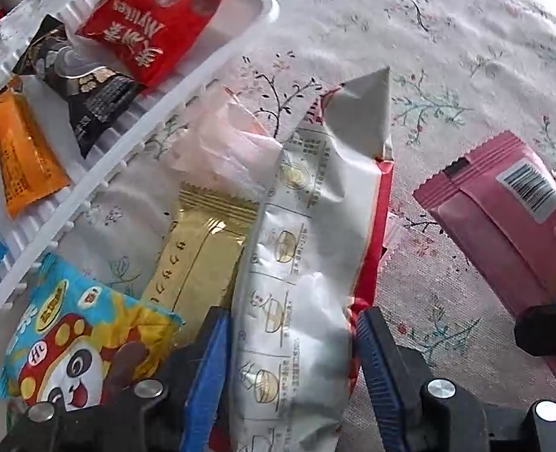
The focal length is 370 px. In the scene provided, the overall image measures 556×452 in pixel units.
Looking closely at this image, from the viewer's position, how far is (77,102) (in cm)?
17.4

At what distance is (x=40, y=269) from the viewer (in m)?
0.161

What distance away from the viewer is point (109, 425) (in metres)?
0.063

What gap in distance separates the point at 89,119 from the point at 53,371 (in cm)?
12.9

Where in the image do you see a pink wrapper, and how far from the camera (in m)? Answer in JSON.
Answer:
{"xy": [528, 235], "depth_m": 0.092}

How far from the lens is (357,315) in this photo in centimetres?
12.2

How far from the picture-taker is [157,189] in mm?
174

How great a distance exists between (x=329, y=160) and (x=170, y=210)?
8.2 cm

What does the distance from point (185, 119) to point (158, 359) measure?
5.03 inches

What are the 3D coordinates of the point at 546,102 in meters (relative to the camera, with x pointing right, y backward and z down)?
(0.146, -0.156, -0.068)

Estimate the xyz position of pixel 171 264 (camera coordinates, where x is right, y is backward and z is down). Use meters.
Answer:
(-0.039, -0.131, 0.014)

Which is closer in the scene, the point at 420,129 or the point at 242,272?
the point at 242,272

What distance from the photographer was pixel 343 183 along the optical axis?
0.124 metres

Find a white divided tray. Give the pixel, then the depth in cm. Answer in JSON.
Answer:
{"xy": [23, 235], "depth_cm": 17.6}

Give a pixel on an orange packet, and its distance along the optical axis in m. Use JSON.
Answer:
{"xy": [26, 148], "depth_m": 0.176}

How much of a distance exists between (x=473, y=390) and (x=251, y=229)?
0.104 m

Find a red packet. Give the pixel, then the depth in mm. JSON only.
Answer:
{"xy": [152, 21], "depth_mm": 181}

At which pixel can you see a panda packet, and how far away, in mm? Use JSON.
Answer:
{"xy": [89, 337], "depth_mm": 117}

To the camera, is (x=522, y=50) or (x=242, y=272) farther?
(x=522, y=50)

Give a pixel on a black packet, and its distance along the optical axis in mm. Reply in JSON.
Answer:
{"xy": [89, 91], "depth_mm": 175}

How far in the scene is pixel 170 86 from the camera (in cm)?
19.8

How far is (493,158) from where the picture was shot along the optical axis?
0.107 meters

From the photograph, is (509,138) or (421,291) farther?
(421,291)
